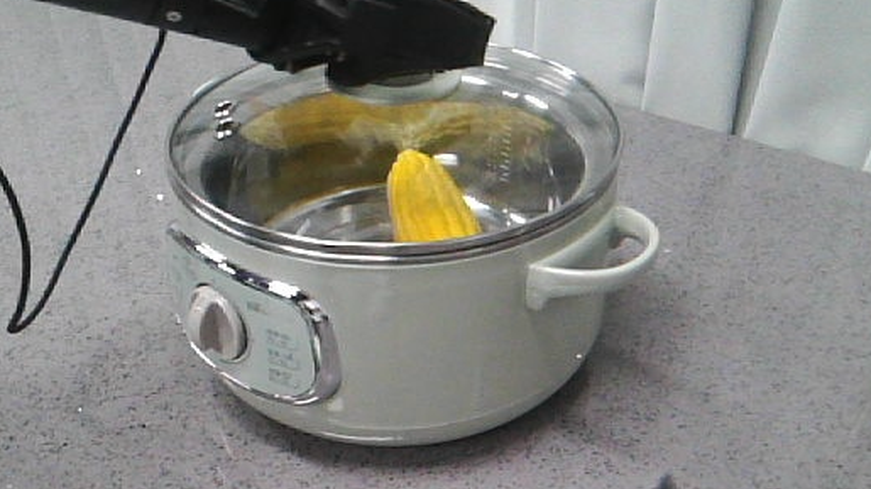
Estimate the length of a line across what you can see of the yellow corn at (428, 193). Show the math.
Real size ≈ 4.3 cm
Opposite edges: (389, 200), (461, 189)
Size in the image = √((461 − 389)² + (200 − 189)²) = 73 px
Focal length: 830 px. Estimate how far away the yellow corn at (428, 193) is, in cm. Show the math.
Depth = focal length × real size / size in the image = 830 × 4.3 / 73 = 48.9 cm
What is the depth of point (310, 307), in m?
0.37
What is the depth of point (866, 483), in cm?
43.2
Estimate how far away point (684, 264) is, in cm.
58.3
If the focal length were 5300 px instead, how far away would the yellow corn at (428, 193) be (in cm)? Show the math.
Depth = focal length × real size / size in the image = 5300 × 4.3 / 73 = 312.2 cm
